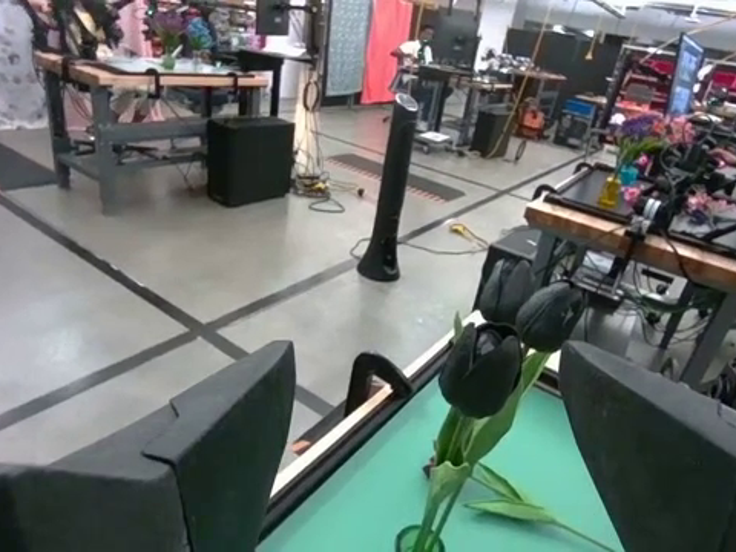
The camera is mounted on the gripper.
Prompt: Distance from camera: which is greater, the spot at (178,376) or the spot at (511,246)? Use a full sentence.
Response: Depth comparison of the spot at (178,376) and the spot at (511,246): the farther is the spot at (511,246).

Prompt: what is distance of the spot at (669,124) to the camera
(in feet) Use a full sentence.
Response: The distance from the camera to the spot at (669,124) comes out to 6.1 feet.

Prompt: What's the depth to the spot at (259,189), in feet? Use a full sentence.
Response: From where the picture was taken, the spot at (259,189) is about 12.2 feet away.

